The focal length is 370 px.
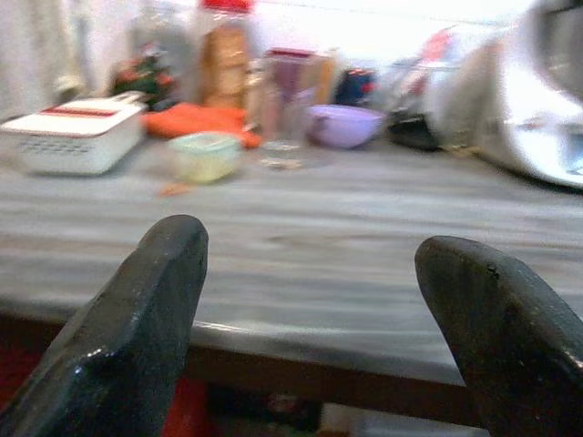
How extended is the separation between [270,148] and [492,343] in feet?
1.521

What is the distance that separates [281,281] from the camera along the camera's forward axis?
261 mm

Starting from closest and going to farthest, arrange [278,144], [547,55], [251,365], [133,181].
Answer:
[251,365]
[133,181]
[278,144]
[547,55]

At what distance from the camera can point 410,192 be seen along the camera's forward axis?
0.470m

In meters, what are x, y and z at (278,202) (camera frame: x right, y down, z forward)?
(-0.018, -0.014, 0.398)

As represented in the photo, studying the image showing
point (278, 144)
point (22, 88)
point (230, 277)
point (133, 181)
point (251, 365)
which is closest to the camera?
point (251, 365)

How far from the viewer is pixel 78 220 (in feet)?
1.051

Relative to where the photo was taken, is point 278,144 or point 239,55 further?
point 239,55

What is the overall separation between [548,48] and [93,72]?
0.918m

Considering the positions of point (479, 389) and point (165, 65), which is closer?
point (479, 389)

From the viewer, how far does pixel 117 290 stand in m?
0.066

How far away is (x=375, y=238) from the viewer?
33.8 centimetres

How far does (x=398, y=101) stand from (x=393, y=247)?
1.702ft

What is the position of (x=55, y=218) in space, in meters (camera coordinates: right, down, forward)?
(-0.209, 0.002, 0.320)

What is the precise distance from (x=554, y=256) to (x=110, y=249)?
38.3 cm

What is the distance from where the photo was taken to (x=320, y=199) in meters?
0.418

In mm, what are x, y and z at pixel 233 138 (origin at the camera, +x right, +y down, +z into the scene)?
(-77, -97, 465)

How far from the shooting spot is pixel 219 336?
21.6cm

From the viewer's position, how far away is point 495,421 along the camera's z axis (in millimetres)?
73

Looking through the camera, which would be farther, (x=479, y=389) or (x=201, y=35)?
(x=201, y=35)

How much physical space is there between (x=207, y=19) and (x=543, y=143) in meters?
0.630

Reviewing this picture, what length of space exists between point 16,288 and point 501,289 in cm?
27.0

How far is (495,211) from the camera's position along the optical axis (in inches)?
17.12
